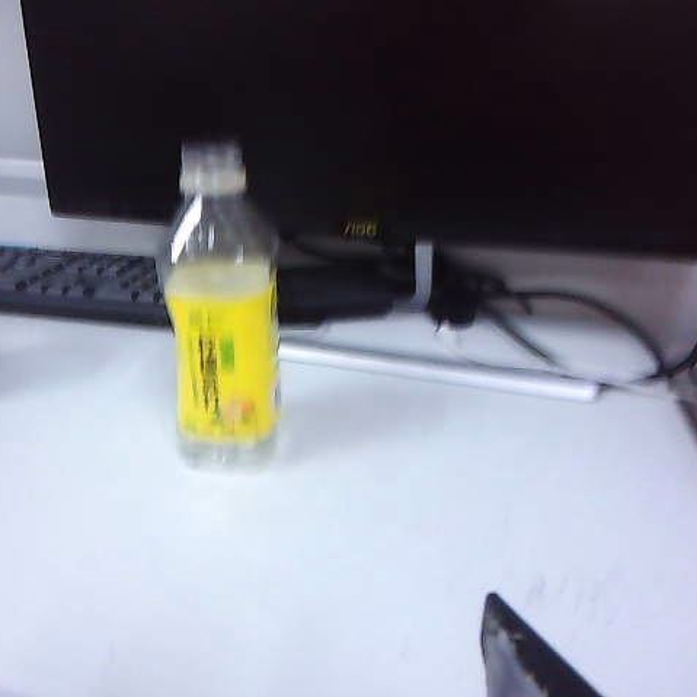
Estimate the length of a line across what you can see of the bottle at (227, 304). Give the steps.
Actual size ≈ 5.3 cm
Endpoints: (166, 304), (275, 304)
Apparent size = 275 - 166 = 109 px
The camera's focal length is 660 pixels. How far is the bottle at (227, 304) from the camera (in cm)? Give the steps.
Depth = focal length · actual size / apparent size = 660 · 5.3 / 109 = 32.1 cm
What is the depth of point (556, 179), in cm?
42.2
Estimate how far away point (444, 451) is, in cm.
37.3
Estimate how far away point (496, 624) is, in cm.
9.6
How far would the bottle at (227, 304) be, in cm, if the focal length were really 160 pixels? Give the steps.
Depth = focal length · actual size / apparent size = 160 · 5.3 / 109 = 7.8 cm
